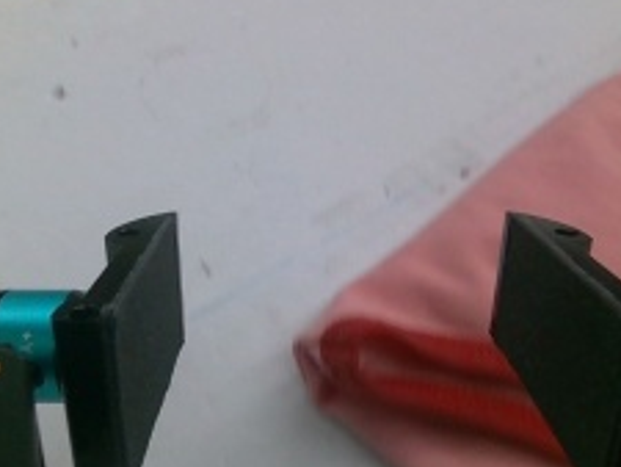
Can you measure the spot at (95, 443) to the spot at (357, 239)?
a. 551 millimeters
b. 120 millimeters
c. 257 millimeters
b
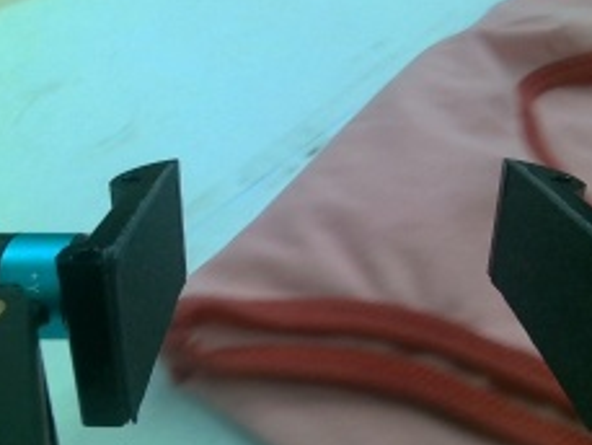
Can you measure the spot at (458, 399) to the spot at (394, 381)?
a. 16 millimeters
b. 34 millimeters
a
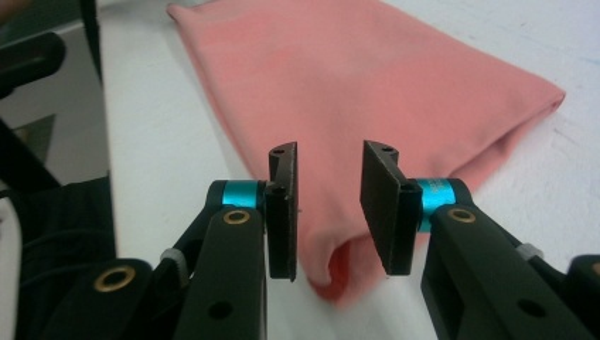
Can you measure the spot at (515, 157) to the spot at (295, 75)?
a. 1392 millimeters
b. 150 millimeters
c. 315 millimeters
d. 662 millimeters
b
